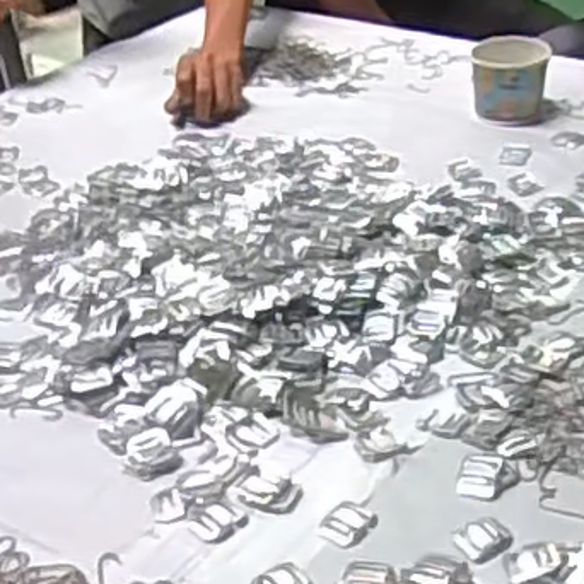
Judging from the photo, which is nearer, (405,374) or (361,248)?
(405,374)

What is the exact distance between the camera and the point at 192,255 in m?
1.00

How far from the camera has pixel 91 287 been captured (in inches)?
37.59

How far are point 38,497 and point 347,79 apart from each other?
2.711ft

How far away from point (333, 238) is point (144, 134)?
44.1 centimetres

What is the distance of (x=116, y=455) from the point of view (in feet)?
2.50

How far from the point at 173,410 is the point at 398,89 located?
2.301 ft

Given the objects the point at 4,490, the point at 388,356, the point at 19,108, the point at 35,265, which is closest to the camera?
the point at 4,490

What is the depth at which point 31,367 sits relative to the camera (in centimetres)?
87.4

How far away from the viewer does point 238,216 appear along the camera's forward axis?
105.4 centimetres

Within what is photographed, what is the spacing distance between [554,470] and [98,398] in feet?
1.19

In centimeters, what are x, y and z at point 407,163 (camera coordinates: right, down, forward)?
(12.9, -14.2, 114.7)

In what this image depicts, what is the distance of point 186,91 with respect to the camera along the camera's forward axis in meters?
1.29

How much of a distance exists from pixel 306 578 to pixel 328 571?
0.01 m

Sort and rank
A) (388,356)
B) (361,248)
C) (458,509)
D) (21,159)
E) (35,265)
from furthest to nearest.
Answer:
(21,159)
(35,265)
(361,248)
(388,356)
(458,509)

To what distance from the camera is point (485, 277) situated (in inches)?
35.87

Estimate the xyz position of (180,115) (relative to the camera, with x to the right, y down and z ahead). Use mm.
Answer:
(-136, -216, 1313)

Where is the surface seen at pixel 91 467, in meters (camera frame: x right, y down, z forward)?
(-0.146, 0.128, 0.754)

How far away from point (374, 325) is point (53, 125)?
65.1cm

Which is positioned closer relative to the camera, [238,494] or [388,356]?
[238,494]

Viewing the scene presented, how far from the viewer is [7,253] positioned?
3.436 ft

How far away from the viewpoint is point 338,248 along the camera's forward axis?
91.4cm

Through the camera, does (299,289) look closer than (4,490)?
No
